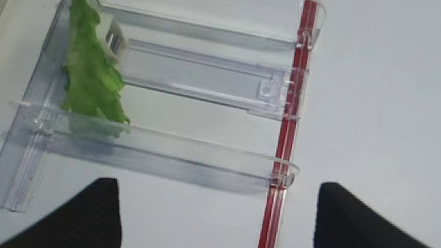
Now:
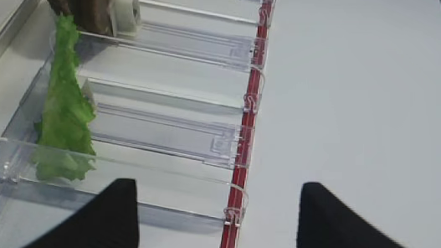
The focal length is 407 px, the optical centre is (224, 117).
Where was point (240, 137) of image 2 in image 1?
[291, 82]
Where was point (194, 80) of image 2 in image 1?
[238, 6]
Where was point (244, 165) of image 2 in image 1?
[294, 116]
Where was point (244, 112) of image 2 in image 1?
[297, 48]
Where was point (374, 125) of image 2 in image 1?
out of view
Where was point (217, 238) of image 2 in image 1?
[262, 199]
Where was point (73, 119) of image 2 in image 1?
[98, 83]
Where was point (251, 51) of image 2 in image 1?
out of view
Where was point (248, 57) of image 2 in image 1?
out of view
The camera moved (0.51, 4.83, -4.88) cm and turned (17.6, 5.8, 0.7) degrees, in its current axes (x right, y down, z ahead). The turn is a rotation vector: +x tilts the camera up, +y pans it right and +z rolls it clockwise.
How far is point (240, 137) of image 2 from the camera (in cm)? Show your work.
Same point in image 1: (291, 82)
Lens distortion: small
Corrected for the turn = (291, 82) rotated by (-17.6, -5.8, -0.7) degrees = (250, 208)
Shift in y = 208 − 137 = 71 px
Pixels from centre = 208 − 117 = 91 px
Depth = (focal length × move down − pixels from centre × move ahead) / shift = (407 × 4.83 − 91 × (-4.88)) / 71 = (1965.81 − (-444.08)) / 71 = 2409.89 / 71 = 33.9 cm
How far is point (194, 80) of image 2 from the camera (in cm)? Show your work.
Same point in image 1: (238, 6)
Lens distortion: small
Corrected for the turn = (238, 6) rotated by (-17.6, -5.8, -0.7) degrees = (196, 134)
Shift in y = 134 − 80 = 54 px
Pixels from centre = 134 − 117 = 17 px
Depth = (focal length × move down − pixels from centre × move ahead) / shift = (407 × 4.83 − 17 × (-4.88)) / 54 = (1965.81 − (-82.96)) / 54 = 2048.77 / 54 = 37.9 cm
